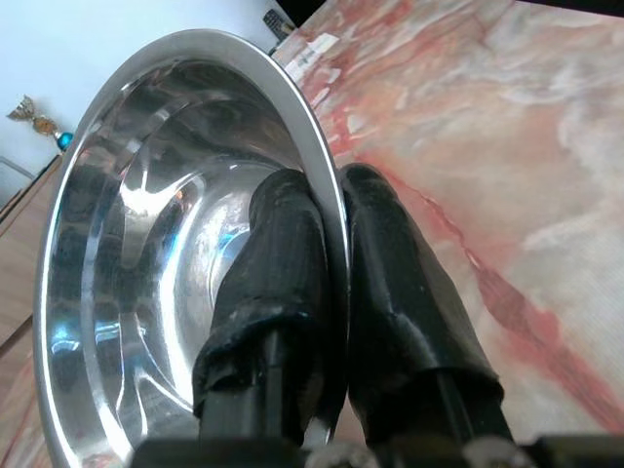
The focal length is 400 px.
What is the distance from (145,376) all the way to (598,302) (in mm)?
179

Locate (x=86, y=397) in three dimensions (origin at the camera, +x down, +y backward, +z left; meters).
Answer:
(0.063, -0.148, 0.085)

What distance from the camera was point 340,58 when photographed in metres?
0.521

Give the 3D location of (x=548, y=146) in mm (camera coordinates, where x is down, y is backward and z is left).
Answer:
(-45, -213, -128)

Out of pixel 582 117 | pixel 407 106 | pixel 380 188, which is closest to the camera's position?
pixel 380 188

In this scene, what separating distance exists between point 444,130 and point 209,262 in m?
0.201

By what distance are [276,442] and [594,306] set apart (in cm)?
15.3

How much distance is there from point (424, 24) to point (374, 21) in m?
0.128

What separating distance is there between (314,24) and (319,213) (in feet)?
2.483

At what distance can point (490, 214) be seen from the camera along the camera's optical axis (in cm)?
21.1

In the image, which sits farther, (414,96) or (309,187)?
(414,96)

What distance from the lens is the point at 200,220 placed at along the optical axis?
0.155 meters

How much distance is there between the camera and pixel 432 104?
0.307 m

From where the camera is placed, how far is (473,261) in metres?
0.201

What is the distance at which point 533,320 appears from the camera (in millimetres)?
166

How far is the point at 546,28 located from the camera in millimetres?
270

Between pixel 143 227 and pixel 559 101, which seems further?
pixel 559 101

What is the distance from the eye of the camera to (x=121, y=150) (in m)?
0.151

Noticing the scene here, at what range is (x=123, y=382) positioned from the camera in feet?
0.498

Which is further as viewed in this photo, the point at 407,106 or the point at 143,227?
the point at 407,106

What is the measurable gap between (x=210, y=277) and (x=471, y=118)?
0.686ft

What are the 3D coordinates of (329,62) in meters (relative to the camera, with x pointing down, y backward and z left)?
(-0.230, -0.544, -0.023)

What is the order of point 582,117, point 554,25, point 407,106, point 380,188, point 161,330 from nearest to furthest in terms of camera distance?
point 380,188 < point 161,330 < point 582,117 < point 554,25 < point 407,106
